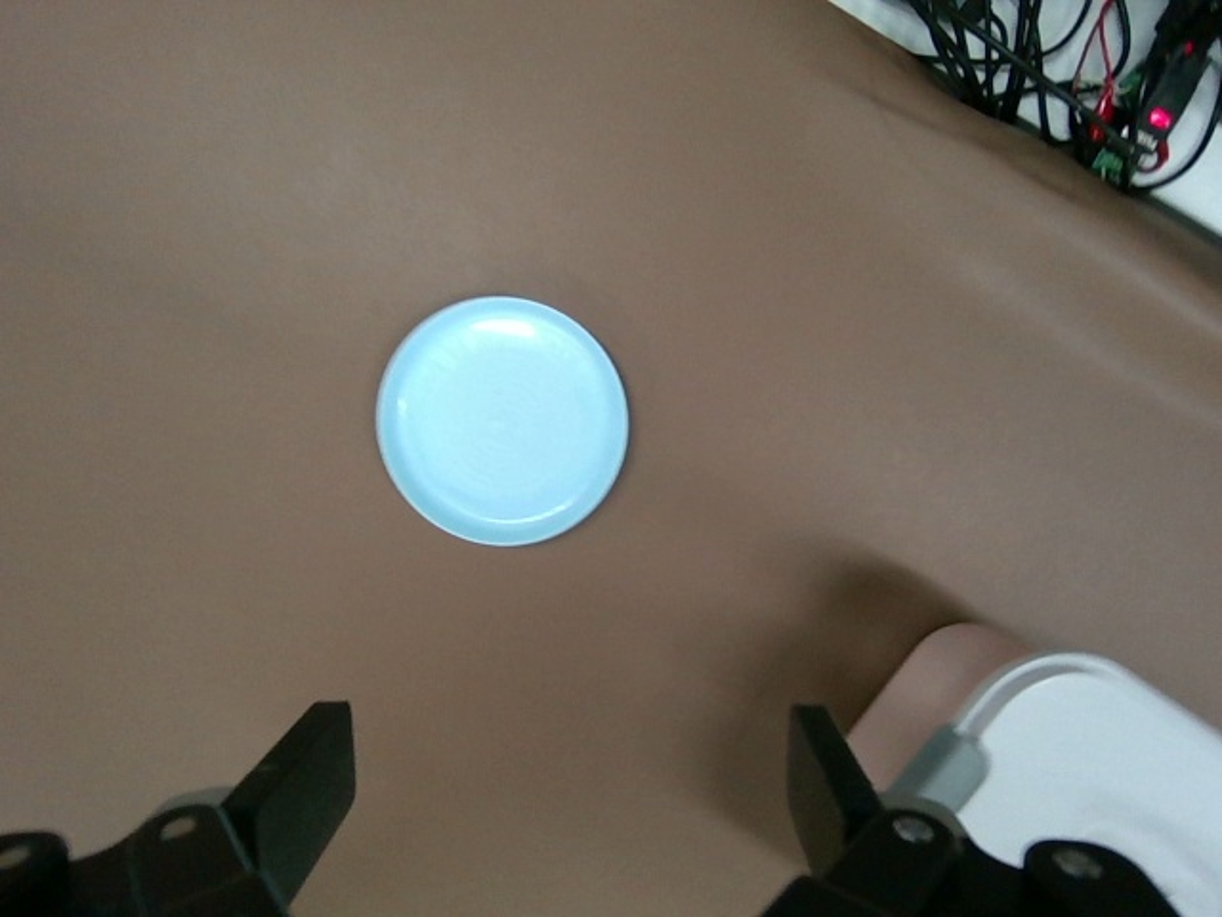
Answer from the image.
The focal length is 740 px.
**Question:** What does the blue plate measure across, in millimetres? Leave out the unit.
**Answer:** 190

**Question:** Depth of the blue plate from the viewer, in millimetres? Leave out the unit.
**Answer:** 564

